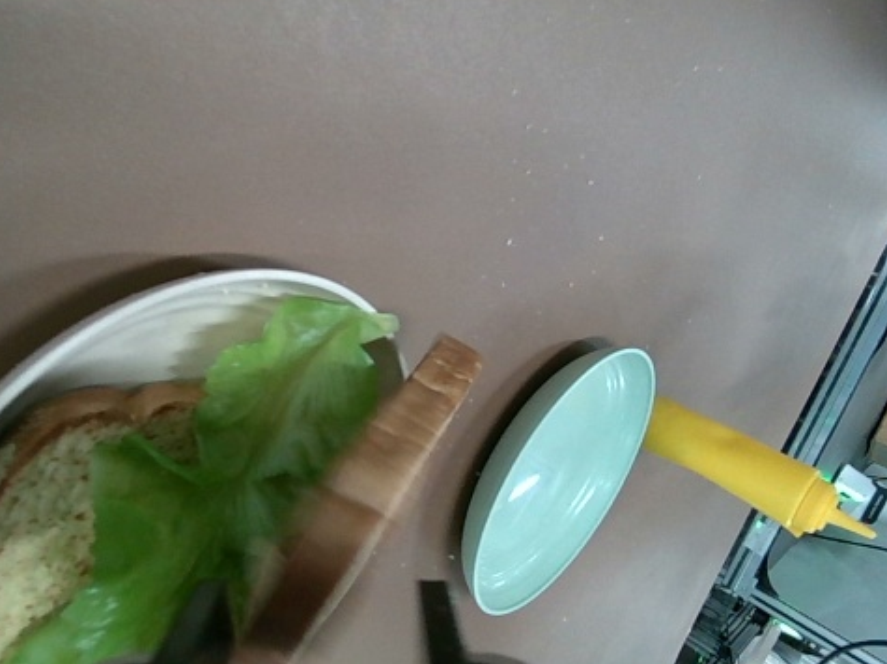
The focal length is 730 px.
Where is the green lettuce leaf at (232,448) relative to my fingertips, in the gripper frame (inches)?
1.4 in to the left / 0.9 in up / 3.0 in forward.
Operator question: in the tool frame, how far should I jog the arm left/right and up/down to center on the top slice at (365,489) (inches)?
0.4 in to the right / 1.1 in up.
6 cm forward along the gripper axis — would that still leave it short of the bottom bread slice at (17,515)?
No.
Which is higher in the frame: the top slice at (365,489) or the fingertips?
The top slice at (365,489).
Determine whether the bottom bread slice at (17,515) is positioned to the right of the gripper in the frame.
No.
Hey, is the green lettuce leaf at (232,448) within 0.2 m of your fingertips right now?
Yes.
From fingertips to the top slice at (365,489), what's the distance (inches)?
Approximately 1.2 in.
